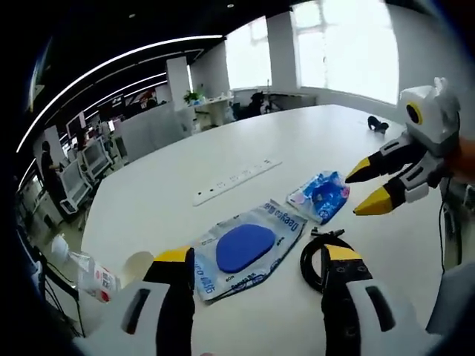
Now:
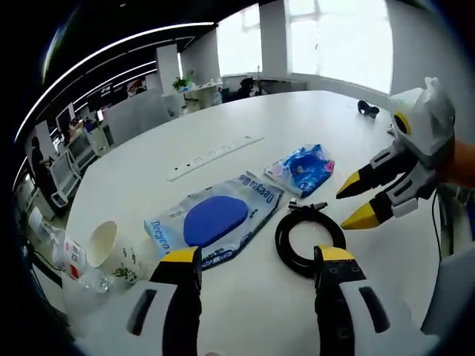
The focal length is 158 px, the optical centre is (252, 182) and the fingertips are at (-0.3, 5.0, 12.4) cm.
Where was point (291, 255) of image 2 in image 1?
[314, 277]
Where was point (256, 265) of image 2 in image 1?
[282, 287]
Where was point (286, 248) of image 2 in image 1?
[309, 271]
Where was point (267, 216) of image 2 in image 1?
[293, 244]
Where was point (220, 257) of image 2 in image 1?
[252, 281]
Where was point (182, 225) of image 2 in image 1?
[214, 252]
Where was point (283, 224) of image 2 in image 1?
[307, 250]
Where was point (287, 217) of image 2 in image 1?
[310, 244]
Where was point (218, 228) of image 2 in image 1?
[249, 255]
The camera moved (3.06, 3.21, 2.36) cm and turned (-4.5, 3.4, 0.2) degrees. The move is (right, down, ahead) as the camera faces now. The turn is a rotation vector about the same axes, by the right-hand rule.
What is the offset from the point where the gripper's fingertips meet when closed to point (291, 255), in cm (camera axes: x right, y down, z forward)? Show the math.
Same point in image 1: (314, 277)
Lens distortion: too large to triangulate
Depth ≈ 17.8 cm
Right of the camera ≈ 4.9 cm
Down from the camera ≈ 9.1 cm
From the fingertips = (right, down, depth) − fingertips = (4.9, 9.1, 17.8) − (-0.3, 5.0, 12.4) = (5.2, 4.1, 5.4) cm
Between the fingers? no
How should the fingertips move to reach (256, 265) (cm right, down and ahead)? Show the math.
Same point in image 1: (282, 287)
Lens distortion: too large to triangulate
Depth ≈ 18.3 cm
Right of the camera ≈ 0.5 cm
Down from the camera ≈ 10.7 cm
From the fingertips = (right, down, depth) − fingertips = (0.5, 10.7, 18.3) − (-0.3, 5.0, 12.4) = (0.8, 5.7, 5.9) cm
Between the fingers? no
